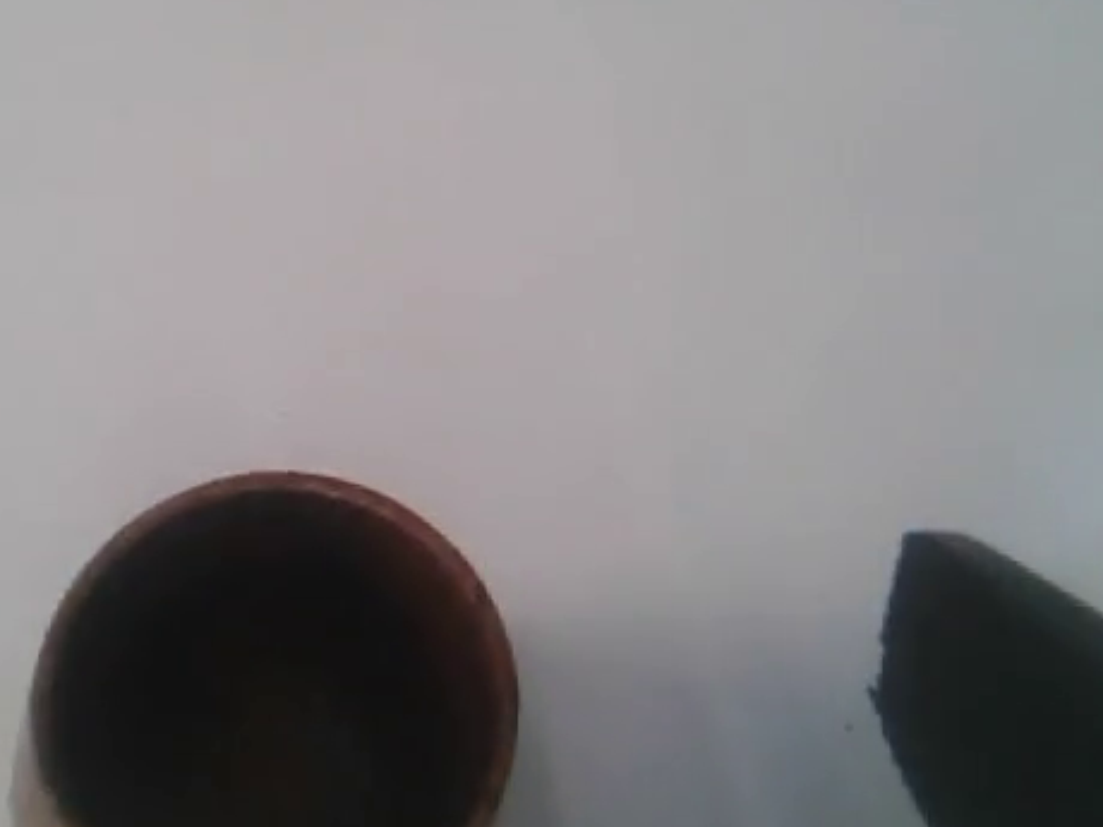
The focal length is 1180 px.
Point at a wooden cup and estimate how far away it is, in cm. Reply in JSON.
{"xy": [269, 717], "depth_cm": 22.7}
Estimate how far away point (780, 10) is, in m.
0.44
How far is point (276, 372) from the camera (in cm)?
29.4
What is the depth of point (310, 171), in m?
0.34
